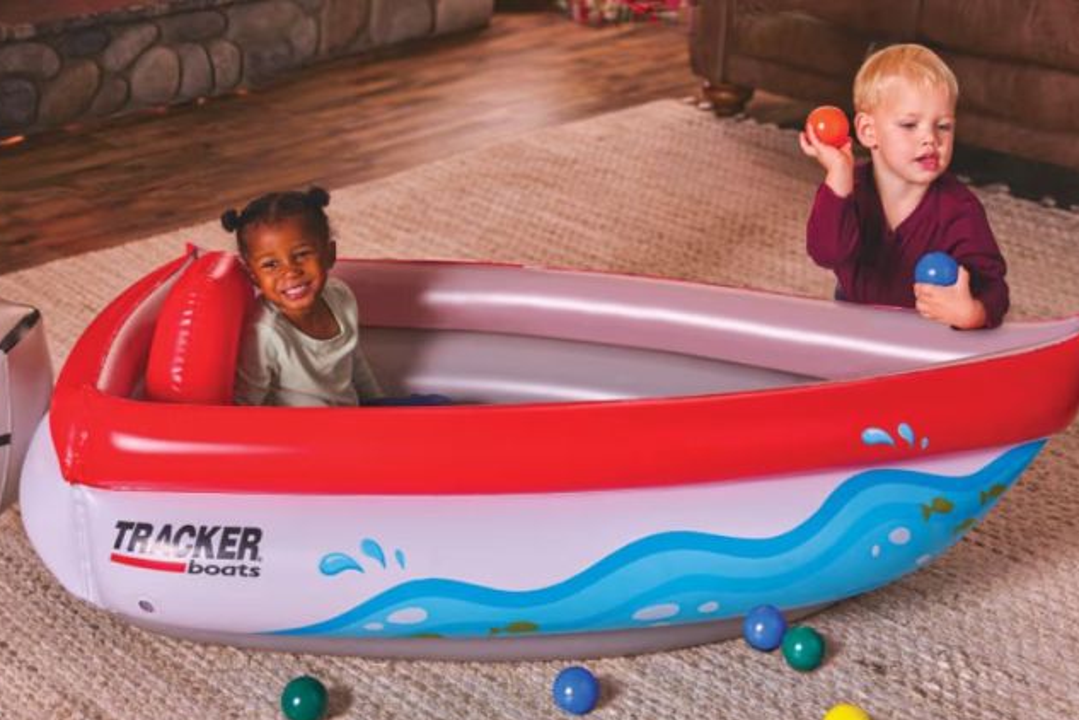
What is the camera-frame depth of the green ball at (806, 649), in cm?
186.5
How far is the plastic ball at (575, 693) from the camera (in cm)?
180.4
